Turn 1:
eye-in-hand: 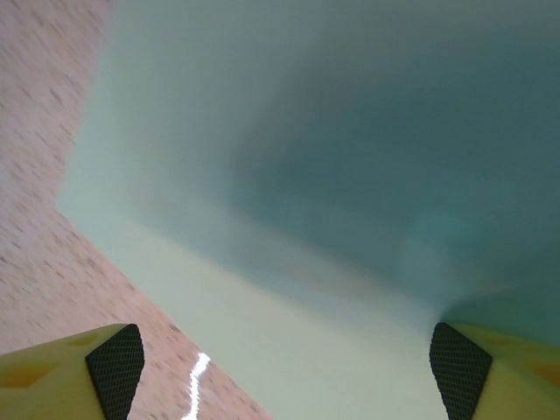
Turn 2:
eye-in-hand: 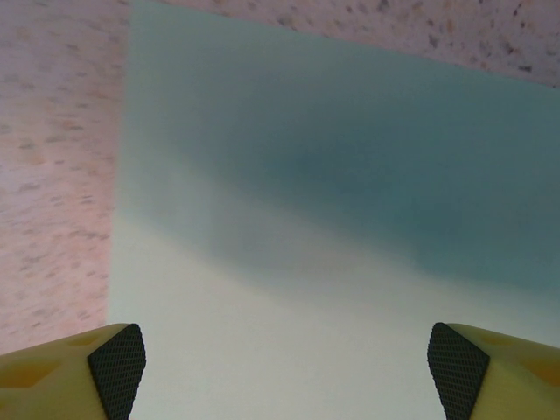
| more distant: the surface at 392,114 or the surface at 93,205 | surface at 93,205 |
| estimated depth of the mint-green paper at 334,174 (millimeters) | 109 |
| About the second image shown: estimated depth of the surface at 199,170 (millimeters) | 117 |
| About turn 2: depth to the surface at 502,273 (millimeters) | 109 |
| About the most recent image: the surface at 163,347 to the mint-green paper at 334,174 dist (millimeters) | 100 |
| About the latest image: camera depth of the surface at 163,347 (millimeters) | 141 |
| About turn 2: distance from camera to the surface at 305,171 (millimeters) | 111 |
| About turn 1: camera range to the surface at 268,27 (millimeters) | 90 |
